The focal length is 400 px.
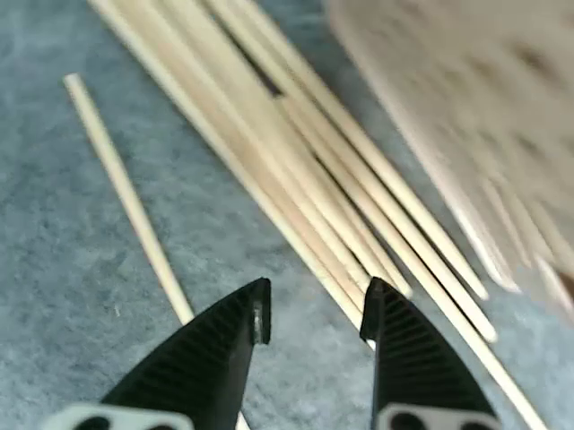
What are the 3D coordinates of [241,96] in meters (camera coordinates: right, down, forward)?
(-0.020, -0.043, 0.145)

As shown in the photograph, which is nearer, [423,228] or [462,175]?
[462,175]

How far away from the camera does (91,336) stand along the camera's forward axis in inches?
6.59

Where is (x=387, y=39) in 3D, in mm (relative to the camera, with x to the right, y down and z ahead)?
(25, -48, 112)

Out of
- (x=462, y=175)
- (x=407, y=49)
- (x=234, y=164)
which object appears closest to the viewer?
(x=407, y=49)

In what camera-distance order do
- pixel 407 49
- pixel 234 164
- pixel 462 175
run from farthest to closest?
pixel 234 164, pixel 462 175, pixel 407 49

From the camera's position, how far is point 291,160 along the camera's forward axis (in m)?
0.151

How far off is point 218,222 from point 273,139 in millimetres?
39

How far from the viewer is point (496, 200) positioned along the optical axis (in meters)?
0.114

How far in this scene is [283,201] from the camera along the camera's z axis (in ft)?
0.507

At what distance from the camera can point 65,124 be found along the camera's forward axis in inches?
5.83

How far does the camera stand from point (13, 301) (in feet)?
0.533

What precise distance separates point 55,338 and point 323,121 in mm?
140

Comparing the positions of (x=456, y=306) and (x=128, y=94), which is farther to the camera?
(x=456, y=306)

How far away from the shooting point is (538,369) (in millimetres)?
179

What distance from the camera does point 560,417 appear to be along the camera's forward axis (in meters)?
0.186

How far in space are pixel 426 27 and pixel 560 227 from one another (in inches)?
1.98

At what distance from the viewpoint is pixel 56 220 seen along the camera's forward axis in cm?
15.6

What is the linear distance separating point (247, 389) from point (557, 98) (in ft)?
0.529

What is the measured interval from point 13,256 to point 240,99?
10.8cm

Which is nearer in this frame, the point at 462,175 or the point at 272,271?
the point at 462,175

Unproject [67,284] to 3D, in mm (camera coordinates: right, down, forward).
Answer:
(-91, 27, 162)

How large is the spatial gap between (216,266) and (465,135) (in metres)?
0.104
